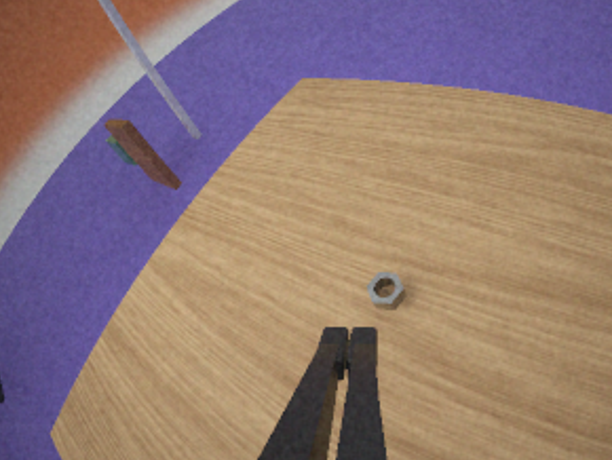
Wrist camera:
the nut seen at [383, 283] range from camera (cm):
28
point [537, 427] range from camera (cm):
18
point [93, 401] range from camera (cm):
35
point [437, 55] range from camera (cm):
176
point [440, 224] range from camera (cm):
30
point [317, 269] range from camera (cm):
32
